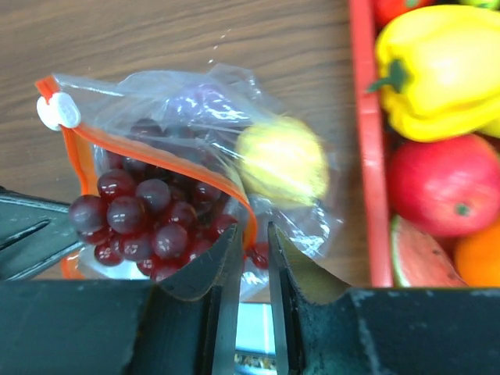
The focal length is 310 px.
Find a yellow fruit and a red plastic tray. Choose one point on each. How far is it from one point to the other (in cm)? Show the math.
Yellow fruit: at (282, 160), depth: about 20.9 cm
Red plastic tray: at (363, 33), depth: about 20.5 cm
Gap in the image plane: about 10.1 cm
Depth gap = 20.9 - 20.5 = 0.4 cm
Distance = sqrt(gap in the image plane^2 + depth gap^2) = sqrt(10.1^2 + 0.4^2) = 10.1 cm
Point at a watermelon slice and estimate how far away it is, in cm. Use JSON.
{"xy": [420, 262], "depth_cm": 25.0}
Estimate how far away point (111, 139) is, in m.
0.144
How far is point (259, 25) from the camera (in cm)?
29.6
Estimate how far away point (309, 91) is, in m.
0.290
